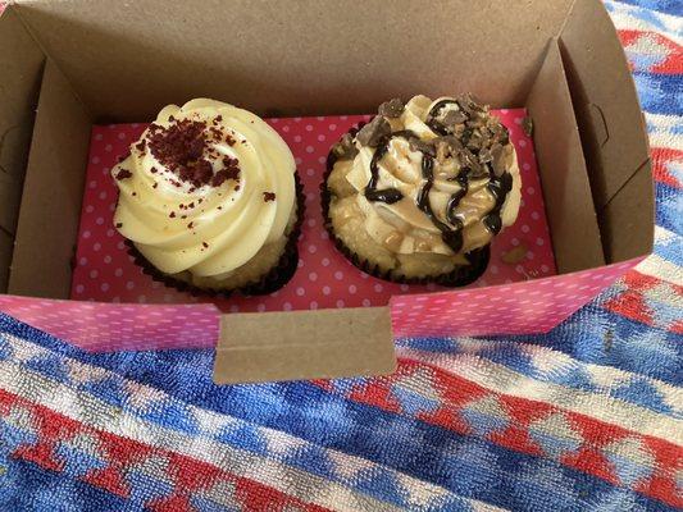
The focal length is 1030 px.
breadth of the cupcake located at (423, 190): 7.4 centimeters
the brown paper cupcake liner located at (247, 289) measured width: 5.6 centimeters
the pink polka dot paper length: 18.5 centimeters
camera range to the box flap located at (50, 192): 39.2 centimeters
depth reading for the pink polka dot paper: 41.0 centimeters
